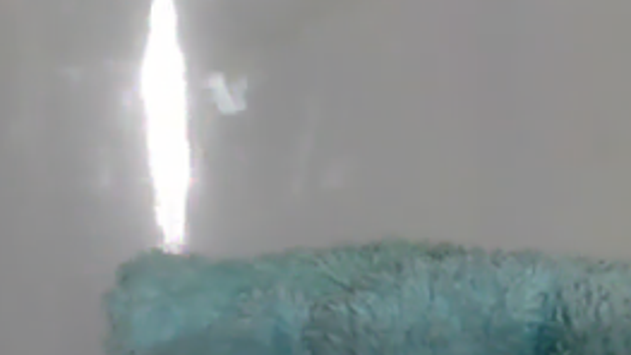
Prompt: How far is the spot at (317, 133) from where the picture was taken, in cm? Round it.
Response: 24 centimeters.

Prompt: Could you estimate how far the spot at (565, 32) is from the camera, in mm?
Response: 245 millimeters.

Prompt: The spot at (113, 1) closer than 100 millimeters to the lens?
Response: Nope.

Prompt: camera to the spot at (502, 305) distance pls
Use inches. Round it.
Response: 6 inches.

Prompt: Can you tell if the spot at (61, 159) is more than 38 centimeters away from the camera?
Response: Nope.

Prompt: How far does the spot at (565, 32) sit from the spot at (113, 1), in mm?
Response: 99 millimeters.

